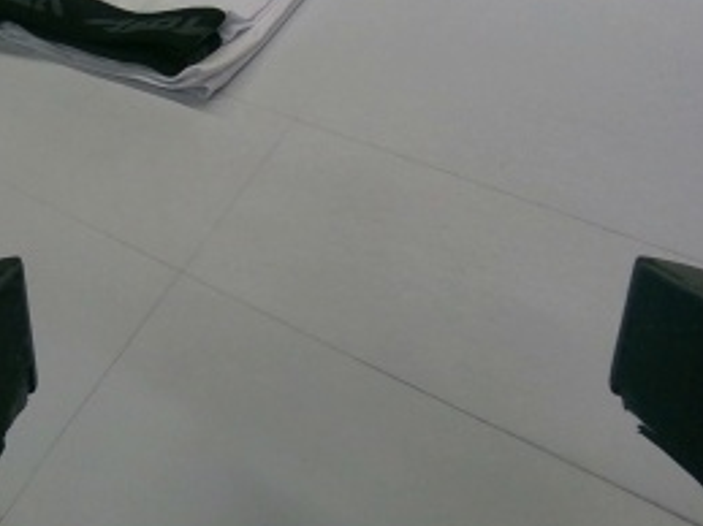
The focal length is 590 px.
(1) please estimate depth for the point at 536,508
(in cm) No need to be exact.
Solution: 19cm.
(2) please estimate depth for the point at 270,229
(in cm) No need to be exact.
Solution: 24cm.
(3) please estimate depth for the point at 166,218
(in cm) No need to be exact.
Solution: 24cm.
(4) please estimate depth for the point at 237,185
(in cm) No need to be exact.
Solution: 25cm.
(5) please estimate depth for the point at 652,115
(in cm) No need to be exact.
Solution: 27cm.
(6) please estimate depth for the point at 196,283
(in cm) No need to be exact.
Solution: 22cm.
